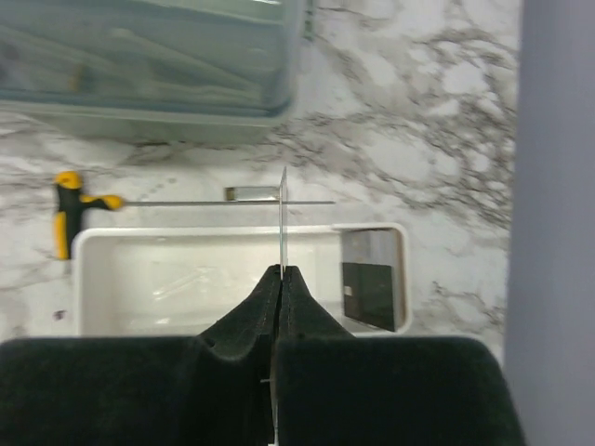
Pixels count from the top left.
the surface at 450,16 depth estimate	414 mm
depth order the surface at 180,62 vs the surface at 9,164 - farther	the surface at 9,164
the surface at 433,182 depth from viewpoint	396 mm
